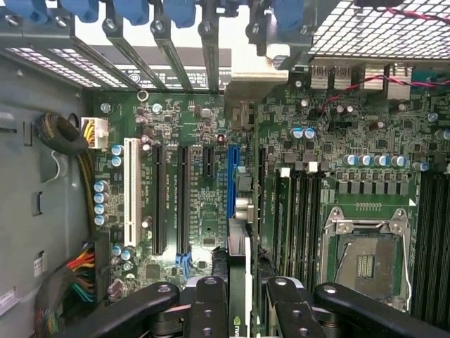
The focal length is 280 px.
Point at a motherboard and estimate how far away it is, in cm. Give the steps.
Position in the image: (336, 169)
Opposite edges: (94, 187), (419, 197)
Size in the image = √((419 - 94)² + (197 - 187)²) = 325 px
Physical size ≈ 27.2 cm
Distance from the camera = focal length × physical size / size in the image = 280 × 27.2 / 325 = 23.4 cm
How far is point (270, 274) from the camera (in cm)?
12.2
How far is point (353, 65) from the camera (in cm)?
20.1
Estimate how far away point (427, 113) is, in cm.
22.9
